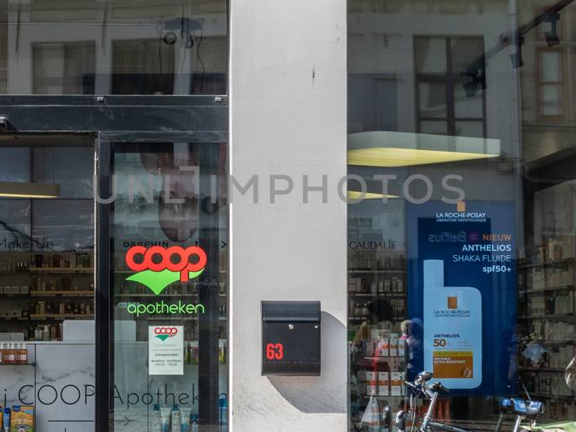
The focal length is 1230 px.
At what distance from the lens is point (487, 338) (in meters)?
8.22

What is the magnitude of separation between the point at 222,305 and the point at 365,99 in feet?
5.48

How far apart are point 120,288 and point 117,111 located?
1.17 metres

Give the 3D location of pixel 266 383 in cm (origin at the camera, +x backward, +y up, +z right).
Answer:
(-791, -107, -14)

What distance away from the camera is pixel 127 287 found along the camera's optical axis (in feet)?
26.6

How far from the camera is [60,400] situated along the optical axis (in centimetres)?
962

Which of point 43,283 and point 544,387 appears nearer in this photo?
point 544,387

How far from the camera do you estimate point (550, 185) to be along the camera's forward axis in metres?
8.23

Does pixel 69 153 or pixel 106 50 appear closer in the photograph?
pixel 106 50

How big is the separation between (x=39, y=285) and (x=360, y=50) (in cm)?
480

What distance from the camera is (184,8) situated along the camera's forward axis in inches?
321

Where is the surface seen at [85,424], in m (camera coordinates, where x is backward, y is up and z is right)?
(-9.61, -1.63, -1.58)

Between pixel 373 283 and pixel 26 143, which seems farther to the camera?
pixel 26 143

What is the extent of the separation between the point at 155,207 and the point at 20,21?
1.53 m

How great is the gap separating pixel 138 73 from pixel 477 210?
245cm

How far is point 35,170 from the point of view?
448 inches

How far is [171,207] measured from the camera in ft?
26.7

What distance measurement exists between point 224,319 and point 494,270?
5.98 feet

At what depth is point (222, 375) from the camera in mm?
8119

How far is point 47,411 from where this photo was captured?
9616mm

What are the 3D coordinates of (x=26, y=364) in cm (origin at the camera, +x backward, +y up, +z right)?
(-961, -116, -205)
